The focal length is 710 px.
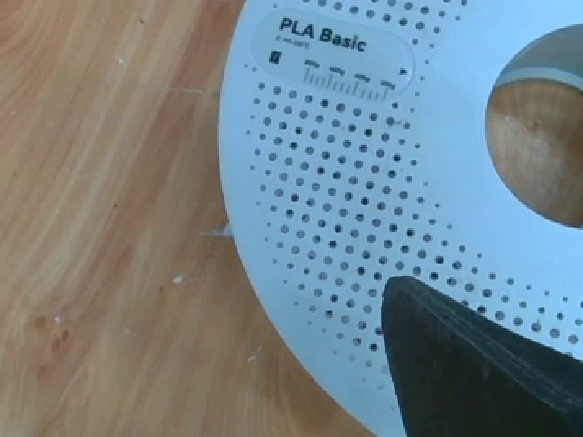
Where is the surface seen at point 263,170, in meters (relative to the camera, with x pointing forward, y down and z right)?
(0.200, -0.014, -0.008)

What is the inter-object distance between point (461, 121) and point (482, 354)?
0.343 ft

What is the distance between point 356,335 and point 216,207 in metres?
0.09

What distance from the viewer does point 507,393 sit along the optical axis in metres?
0.10

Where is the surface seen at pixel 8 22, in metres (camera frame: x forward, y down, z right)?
(0.276, -0.082, -0.117)

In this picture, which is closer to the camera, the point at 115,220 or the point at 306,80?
the point at 306,80

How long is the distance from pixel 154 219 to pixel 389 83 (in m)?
0.11

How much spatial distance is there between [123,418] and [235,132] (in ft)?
0.42

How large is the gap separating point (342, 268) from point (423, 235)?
0.02m

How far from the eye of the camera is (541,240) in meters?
0.20

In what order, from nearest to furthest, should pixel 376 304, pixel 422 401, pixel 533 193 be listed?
pixel 422 401 < pixel 376 304 < pixel 533 193

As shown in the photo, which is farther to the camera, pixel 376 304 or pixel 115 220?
pixel 115 220

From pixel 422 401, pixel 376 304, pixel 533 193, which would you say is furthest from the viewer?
pixel 533 193

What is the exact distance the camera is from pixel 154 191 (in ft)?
0.88

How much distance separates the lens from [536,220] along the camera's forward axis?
0.641 ft

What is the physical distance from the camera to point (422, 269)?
0.20 metres

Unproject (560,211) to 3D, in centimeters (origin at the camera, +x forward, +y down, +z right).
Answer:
(26.0, -0.3, 9.1)

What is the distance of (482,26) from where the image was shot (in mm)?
198

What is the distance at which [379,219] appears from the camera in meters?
0.20

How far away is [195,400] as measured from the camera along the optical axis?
26.4cm

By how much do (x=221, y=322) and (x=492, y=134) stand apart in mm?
119

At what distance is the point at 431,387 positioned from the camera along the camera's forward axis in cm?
12.4
